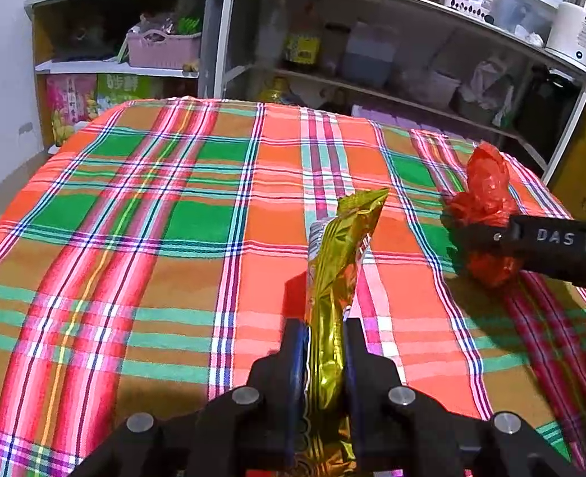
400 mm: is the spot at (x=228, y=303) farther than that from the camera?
No

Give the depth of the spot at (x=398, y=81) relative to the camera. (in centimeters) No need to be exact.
103

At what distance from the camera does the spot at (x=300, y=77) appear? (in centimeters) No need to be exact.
112

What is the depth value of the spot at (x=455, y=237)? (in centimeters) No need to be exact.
26

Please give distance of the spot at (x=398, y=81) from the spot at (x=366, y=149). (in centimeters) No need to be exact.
86

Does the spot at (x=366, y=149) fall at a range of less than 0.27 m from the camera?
No

